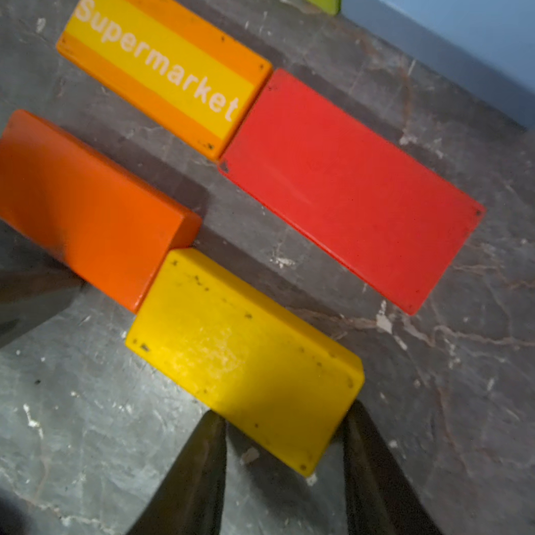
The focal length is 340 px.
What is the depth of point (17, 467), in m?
0.113
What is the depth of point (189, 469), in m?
0.072
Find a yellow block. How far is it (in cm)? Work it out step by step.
Pixel: (246, 353)
Edges: (146, 295), (340, 422)
Span in the image = √((340 - 146)² + (422 - 295)²) = 232 px
Real span ≈ 6.0 cm
Depth = focal length × real span / span in the image = 340 × 6.0 / 232 = 8.8 cm
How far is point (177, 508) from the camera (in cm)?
6.3
